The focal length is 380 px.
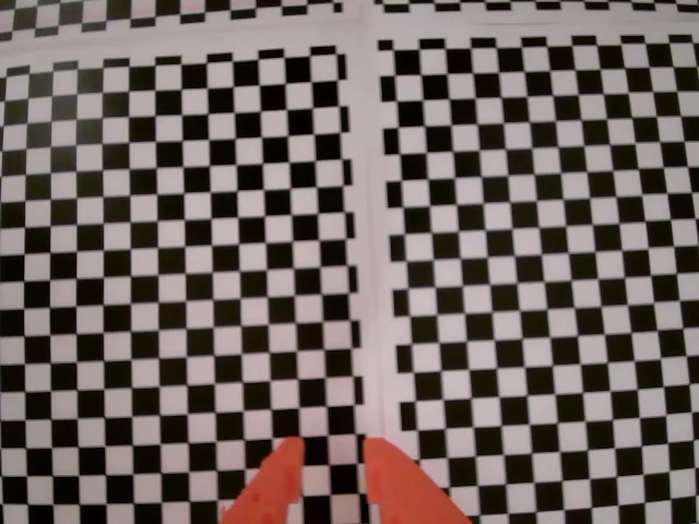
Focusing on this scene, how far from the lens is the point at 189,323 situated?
99 mm

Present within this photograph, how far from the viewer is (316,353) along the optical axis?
100mm

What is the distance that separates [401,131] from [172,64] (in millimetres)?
65

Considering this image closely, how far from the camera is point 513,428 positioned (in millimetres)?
100

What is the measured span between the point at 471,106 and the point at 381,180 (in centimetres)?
3.2

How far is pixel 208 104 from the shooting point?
10.3 centimetres

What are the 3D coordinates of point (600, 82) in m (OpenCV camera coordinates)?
(0.071, -0.052, 0.106)

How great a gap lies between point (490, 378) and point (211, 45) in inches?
4.64

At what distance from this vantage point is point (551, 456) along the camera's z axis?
0.100 metres

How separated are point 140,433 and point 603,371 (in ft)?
0.402

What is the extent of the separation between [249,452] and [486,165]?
9.9 centimetres

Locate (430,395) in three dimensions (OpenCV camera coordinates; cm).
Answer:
(2.2, 3.4, 10.0)

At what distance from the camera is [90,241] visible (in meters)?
0.100

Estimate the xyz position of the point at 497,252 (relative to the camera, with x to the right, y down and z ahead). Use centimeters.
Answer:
(4.1, -0.4, 10.3)

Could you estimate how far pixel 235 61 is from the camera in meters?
0.104

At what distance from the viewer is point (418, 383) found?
100mm

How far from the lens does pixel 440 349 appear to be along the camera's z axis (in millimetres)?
101

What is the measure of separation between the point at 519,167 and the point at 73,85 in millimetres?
124
